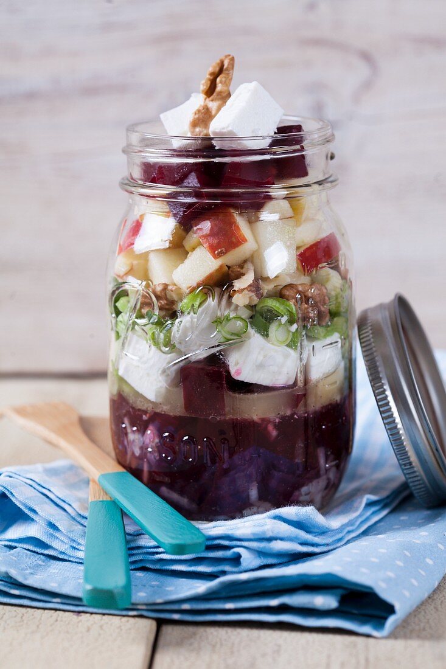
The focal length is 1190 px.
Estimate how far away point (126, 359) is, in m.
0.43
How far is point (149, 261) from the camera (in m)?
0.41
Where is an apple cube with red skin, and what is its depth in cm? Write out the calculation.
Pixel: (226, 235)
Endpoints: (199, 216), (250, 255)
Span in pixels = sqrt((250 - 199)^2 + (255 - 216)^2) = 64 px
Real span ≈ 2.1 cm
Depth = focal length * real span / span in pixels = 1190 * 2.1 / 64 = 39.0 cm
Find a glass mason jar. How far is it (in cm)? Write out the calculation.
Pixel: (232, 320)
Endpoints: (229, 140), (235, 514)
Span in pixels = sqrt((235 - 229)^2 + (514 - 140)^2) = 374 px
Real span ≈ 13.0 cm
Depth = focal length * real span / span in pixels = 1190 * 13.0 / 374 = 41.4 cm
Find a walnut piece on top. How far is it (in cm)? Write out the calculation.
Pixel: (212, 95)
Endpoints: (195, 136), (230, 53)
Span in pixels = sqrt((230 - 195)^2 + (136 - 53)^2) = 90 px
Real span ≈ 3.1 cm
Depth = focal length * real span / span in pixels = 1190 * 3.1 / 90 = 41.0 cm
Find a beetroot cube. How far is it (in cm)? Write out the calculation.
Pixel: (290, 161)
Endpoints: (288, 125), (291, 178)
Span in pixels = sqrt((291 - 288)^2 + (178 - 125)^2) = 53 px
Real span ≈ 1.8 cm
Depth = focal length * real span / span in pixels = 1190 * 1.8 / 53 = 40.4 cm
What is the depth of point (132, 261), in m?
0.42
